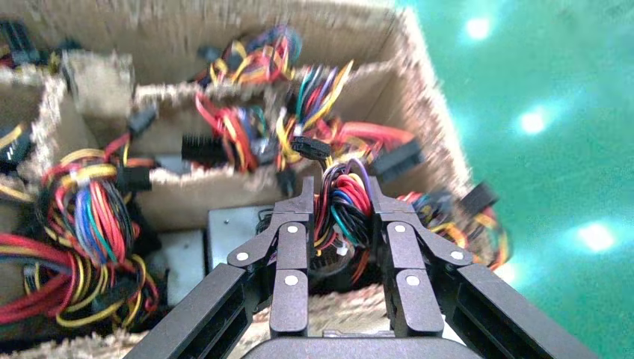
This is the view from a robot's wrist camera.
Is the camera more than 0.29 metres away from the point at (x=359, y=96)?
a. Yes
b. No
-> a
